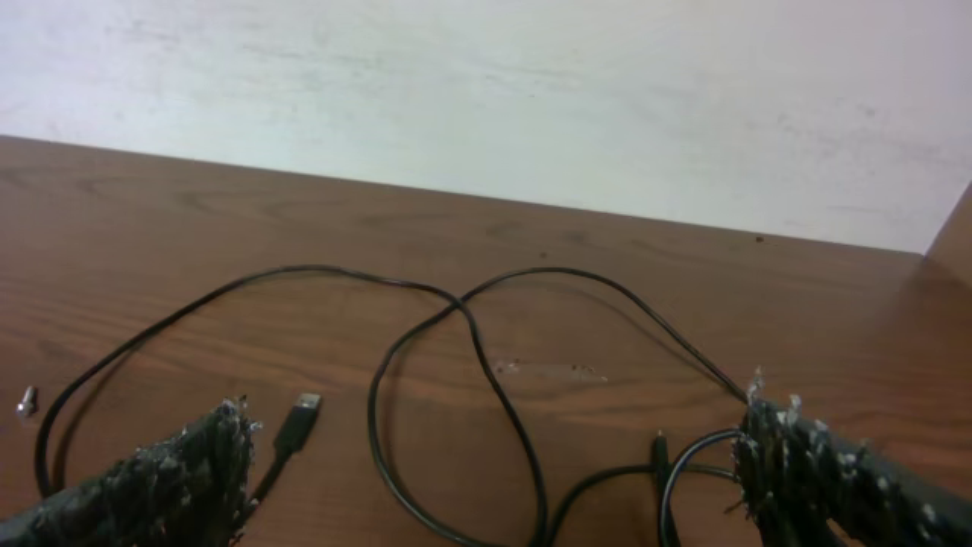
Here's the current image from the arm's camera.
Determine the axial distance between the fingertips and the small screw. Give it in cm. 14.7
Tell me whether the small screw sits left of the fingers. Yes.
